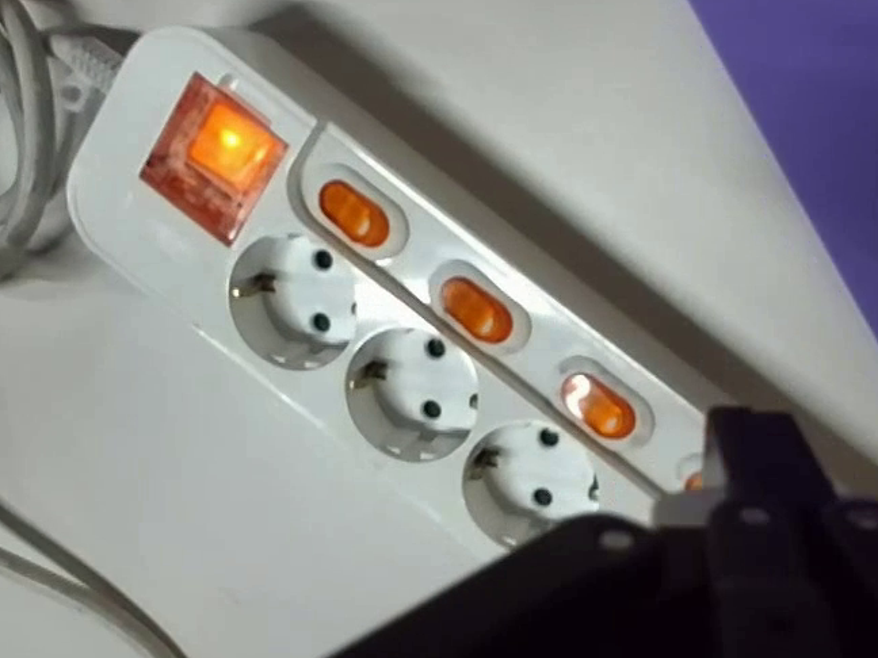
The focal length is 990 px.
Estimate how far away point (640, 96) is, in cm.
28.0
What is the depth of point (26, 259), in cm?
34.0
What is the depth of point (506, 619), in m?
0.104
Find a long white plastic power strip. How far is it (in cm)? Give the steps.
Location: (351, 276)
Endpoints: (301, 412), (468, 195)
Size in the image = √((468 - 301)² + (412 - 195)²) = 274 px
Physical size ≈ 7.8 cm
Distance from the camera = focal length × physical size / size in the image = 990 × 7.8 / 274 = 28.2 cm
